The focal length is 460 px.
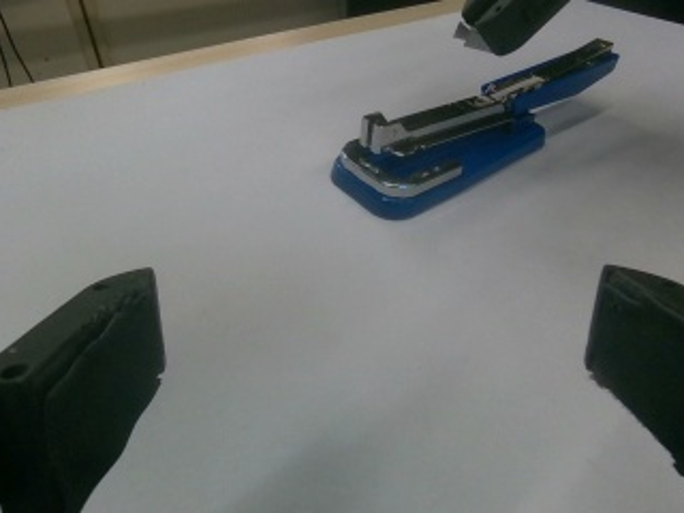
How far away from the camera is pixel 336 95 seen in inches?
13.18

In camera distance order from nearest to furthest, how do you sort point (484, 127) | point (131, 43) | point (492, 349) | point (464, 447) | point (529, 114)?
point (464, 447) → point (492, 349) → point (484, 127) → point (529, 114) → point (131, 43)

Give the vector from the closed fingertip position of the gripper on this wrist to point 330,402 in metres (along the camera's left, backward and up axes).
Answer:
(0.011, -0.042, -0.043)

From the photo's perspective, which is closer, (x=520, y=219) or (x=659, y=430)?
(x=659, y=430)

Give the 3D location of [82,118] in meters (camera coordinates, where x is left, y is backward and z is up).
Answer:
(0.171, -0.296, 0.091)

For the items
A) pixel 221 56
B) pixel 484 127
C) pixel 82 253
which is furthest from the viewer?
pixel 221 56

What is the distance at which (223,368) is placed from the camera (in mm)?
163

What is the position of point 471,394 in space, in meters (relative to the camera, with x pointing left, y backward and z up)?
(-0.044, -0.160, -0.047)

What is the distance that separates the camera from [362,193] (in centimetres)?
23.4

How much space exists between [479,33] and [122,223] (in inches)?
7.55

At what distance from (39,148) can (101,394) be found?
0.261 m

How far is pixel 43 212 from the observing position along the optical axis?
0.223 metres

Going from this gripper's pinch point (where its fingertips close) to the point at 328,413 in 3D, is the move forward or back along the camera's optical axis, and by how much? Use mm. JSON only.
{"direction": "forward", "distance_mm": 40}

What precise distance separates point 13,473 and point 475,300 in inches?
6.55

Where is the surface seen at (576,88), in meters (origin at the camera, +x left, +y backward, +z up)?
(-0.150, -0.302, 0.108)

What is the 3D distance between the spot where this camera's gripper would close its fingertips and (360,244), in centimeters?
10.3

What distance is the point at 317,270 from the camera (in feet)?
0.660

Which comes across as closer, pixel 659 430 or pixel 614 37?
pixel 659 430

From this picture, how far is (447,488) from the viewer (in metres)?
0.137

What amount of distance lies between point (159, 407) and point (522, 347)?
0.432 feet

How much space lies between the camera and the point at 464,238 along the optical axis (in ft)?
0.726

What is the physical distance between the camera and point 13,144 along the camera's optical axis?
26.9 cm

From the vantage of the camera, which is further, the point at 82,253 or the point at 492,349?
the point at 82,253

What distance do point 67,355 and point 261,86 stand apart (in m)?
0.313

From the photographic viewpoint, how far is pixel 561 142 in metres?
0.294

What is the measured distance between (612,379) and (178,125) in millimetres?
280

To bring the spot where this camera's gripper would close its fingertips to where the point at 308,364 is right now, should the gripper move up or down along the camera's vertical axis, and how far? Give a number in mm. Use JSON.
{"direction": "down", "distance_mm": 32}
